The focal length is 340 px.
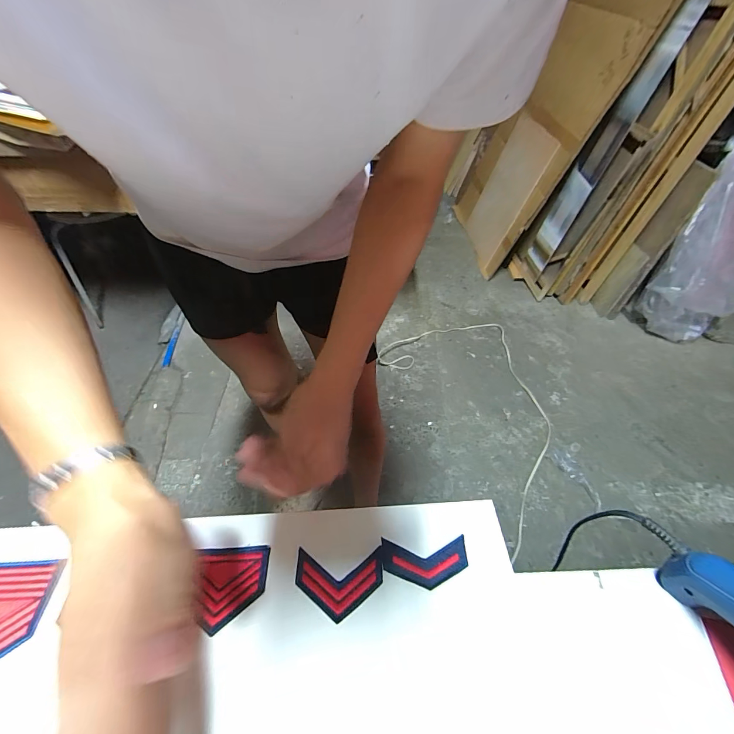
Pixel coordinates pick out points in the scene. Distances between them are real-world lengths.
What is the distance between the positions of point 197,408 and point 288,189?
1.202 metres

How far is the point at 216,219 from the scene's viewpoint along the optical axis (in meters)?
0.292

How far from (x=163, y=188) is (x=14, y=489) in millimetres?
1289

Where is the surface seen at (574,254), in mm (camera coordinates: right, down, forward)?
(867, -471, 1437)

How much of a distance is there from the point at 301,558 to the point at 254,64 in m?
0.317

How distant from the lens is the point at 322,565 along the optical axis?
261 millimetres

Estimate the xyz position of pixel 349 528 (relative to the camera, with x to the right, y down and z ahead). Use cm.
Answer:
(-1.5, 13.1, 28.0)

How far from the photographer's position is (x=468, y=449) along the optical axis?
3.675 feet

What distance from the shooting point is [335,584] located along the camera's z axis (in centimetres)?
25.3

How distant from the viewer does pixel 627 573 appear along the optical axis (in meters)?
0.273

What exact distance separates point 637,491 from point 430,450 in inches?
25.02

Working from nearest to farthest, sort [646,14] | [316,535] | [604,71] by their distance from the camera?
[316,535], [646,14], [604,71]

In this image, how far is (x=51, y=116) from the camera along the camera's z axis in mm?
192

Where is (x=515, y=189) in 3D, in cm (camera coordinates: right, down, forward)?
(69.4, -82.8, 161.0)

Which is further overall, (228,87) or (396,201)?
(396,201)

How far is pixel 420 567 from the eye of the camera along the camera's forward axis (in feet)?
0.842

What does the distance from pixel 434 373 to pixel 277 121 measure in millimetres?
1171

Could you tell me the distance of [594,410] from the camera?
127.4cm

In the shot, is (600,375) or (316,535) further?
(600,375)

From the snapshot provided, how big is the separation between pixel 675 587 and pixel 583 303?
5.238ft

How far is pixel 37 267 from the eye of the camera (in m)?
0.243

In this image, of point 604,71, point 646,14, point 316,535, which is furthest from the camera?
point 604,71
